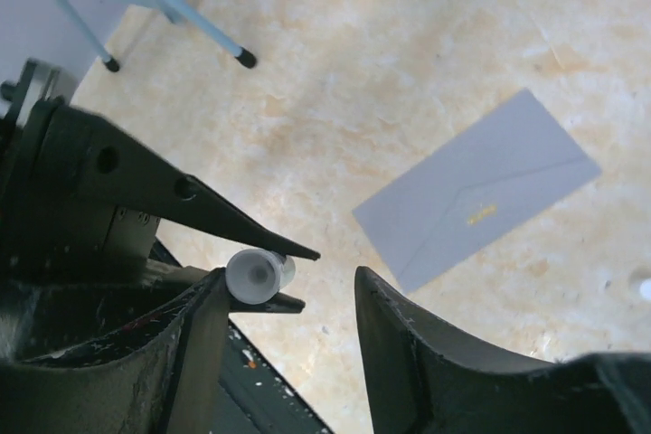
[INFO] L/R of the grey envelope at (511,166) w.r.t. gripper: Right.
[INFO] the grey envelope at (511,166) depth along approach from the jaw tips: 22 cm.
